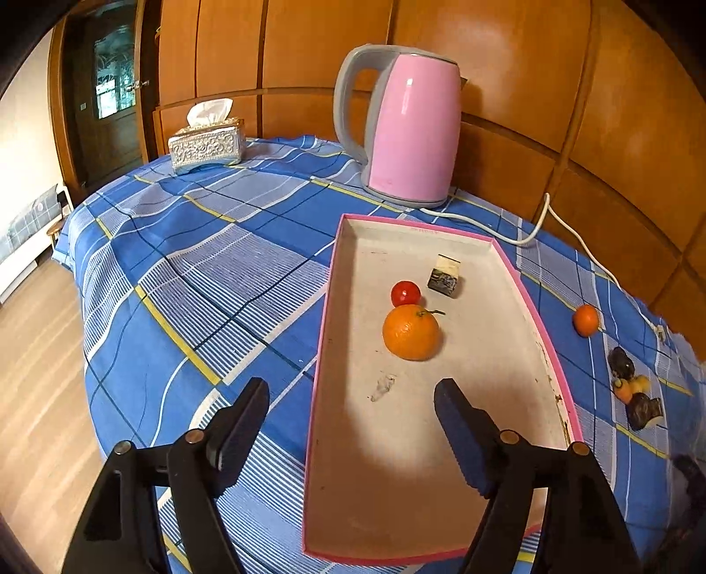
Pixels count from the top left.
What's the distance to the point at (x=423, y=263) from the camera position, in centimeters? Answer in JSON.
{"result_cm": 28.1}
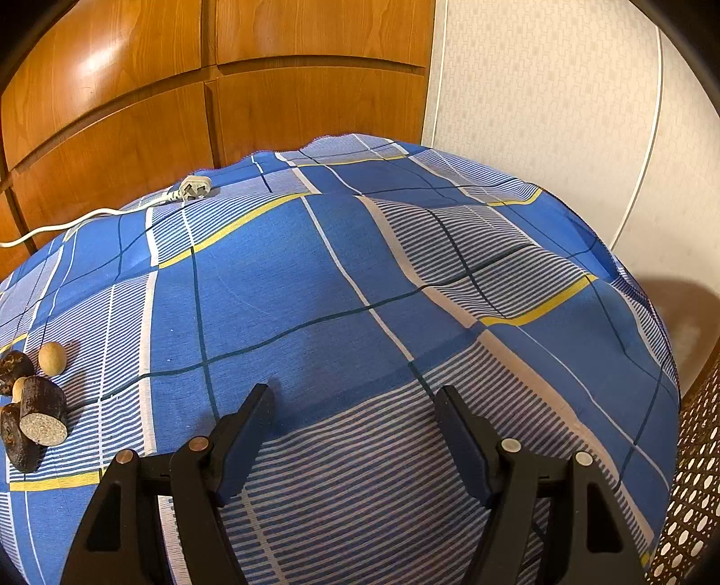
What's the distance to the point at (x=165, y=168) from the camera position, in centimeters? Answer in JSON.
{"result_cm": 29.5}
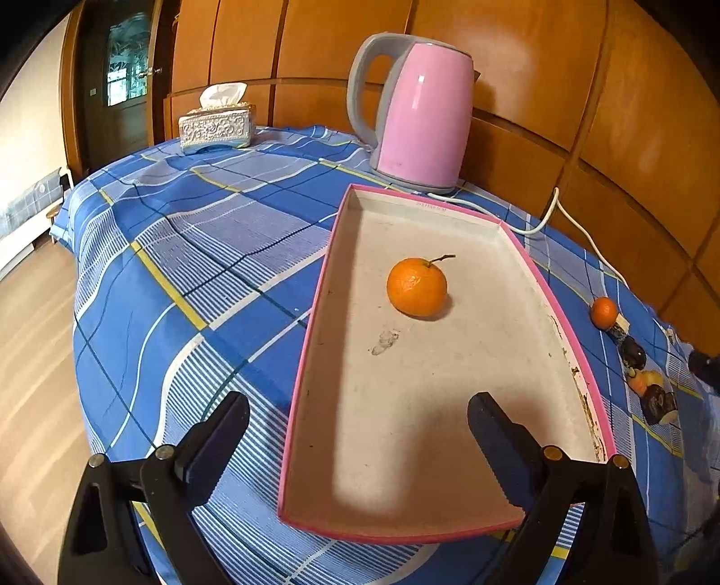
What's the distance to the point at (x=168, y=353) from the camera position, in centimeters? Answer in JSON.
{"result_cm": 14.4}
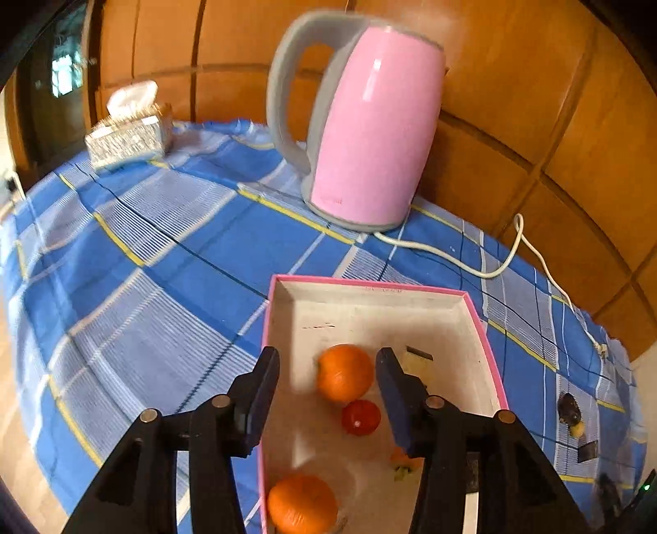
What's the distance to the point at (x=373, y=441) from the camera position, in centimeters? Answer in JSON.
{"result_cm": 15.0}
